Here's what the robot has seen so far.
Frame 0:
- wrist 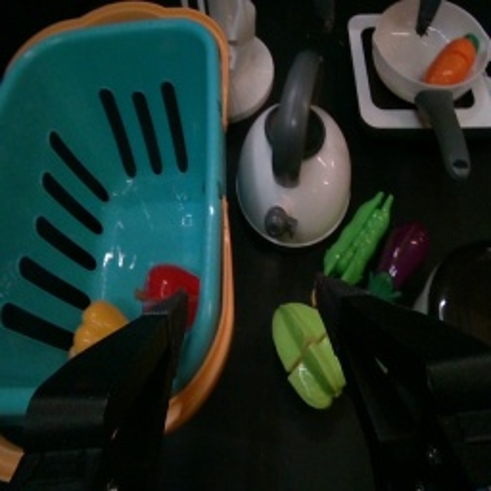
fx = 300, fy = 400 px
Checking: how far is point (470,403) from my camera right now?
7.2 centimeters
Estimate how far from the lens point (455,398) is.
7.1 centimeters
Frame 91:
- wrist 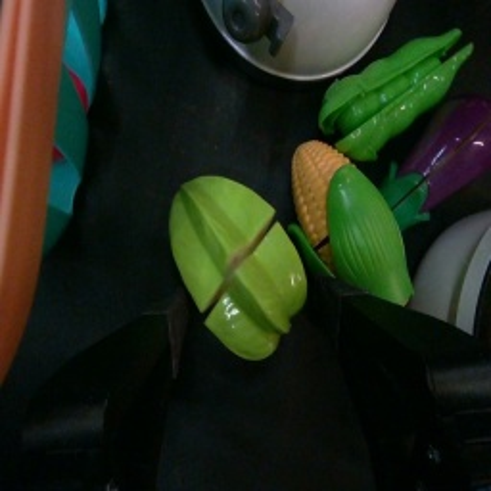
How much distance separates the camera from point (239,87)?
16.4 centimeters
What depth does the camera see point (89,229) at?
15.5 centimeters
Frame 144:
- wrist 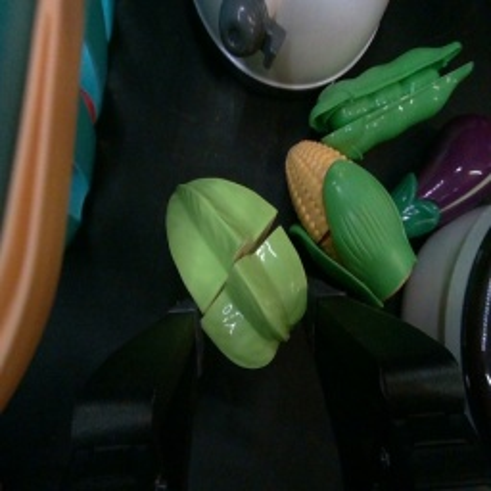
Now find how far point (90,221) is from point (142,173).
3.5 centimeters
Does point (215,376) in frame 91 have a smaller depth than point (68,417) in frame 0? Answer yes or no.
no
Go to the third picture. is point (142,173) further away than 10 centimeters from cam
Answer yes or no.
yes
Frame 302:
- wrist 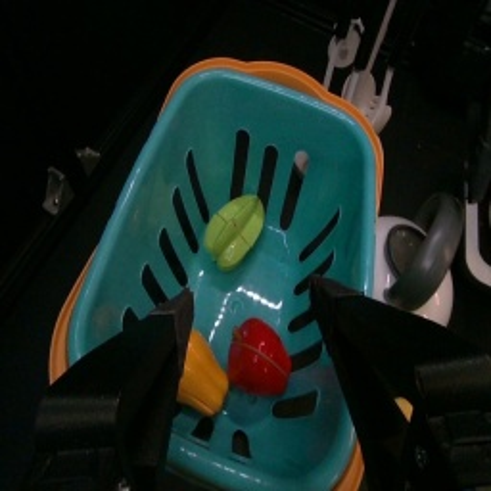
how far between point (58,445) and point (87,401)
0.9 centimeters
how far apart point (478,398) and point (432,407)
1.2 centimeters
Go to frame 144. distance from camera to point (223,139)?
17.6 centimeters
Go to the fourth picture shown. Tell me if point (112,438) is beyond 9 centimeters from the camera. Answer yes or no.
no
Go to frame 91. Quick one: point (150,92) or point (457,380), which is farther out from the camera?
point (150,92)
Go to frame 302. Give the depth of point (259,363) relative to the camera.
26.0 centimeters
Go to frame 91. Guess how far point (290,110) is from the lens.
16.7 centimeters
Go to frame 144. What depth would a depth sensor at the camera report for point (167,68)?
17.3 centimeters
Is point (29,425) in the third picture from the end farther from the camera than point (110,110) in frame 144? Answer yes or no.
no
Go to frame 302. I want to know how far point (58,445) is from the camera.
6.8 centimeters
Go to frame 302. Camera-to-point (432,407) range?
7.1 centimeters
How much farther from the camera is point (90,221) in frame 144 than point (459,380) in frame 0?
9.5 centimeters
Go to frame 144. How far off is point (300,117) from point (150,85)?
8.9 centimeters
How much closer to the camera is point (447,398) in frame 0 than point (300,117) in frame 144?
10.9 centimeters
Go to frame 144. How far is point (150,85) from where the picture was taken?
17.2 centimeters
